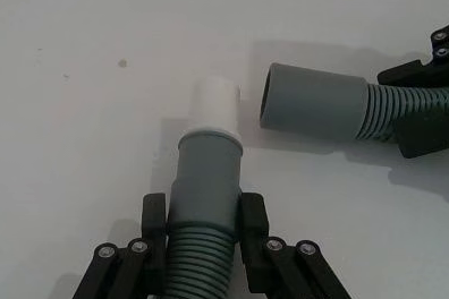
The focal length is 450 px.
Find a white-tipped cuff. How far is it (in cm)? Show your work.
Pixel: (208, 169)
Edges: (179, 155), (240, 162)
Span in the image = √((240 − 179)² + (162 − 155)²) = 61 px
Actual span ≈ 2.2 cm
Distance from the camera = focal length × actual span ÷ span in the image = 450 × 2.2 ÷ 61 = 16.2 cm
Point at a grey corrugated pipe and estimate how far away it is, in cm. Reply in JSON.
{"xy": [198, 270], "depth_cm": 14.0}
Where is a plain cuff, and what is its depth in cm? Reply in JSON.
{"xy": [314, 101], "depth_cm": 16.6}
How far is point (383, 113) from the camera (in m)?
0.163
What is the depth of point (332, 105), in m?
0.165
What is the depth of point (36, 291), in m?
0.162
